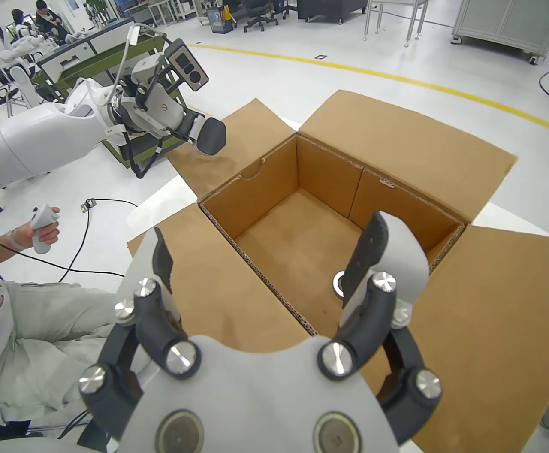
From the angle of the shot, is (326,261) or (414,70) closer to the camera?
(326,261)

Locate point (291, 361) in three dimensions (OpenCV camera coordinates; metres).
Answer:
(0.007, 0.041, 0.057)

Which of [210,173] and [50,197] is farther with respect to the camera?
[50,197]

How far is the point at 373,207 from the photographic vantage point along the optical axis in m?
0.351

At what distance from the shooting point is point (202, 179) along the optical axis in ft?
1.185

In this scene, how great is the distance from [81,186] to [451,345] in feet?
7.924

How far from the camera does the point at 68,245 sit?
54.92 inches

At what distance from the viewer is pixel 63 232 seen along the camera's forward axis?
4.809 feet

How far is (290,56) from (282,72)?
0.488 m

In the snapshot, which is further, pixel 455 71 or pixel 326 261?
pixel 455 71

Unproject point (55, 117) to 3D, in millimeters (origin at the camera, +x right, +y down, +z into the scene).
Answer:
(-303, -144, 275)

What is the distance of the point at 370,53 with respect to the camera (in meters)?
2.330

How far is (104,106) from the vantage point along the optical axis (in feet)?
0.924

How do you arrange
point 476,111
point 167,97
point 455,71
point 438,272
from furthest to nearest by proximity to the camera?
1. point 455,71
2. point 476,111
3. point 167,97
4. point 438,272

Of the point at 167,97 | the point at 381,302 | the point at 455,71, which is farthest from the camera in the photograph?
the point at 455,71

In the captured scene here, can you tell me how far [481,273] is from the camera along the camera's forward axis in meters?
0.191

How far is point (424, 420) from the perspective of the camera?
50mm

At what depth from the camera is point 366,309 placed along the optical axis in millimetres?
69

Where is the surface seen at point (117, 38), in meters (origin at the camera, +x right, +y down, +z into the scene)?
(-0.962, -1.160, 1.231)

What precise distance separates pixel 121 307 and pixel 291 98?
7.456 ft

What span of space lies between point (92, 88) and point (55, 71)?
148.8cm

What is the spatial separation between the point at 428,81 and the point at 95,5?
6.061 meters

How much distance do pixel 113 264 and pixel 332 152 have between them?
4.863ft
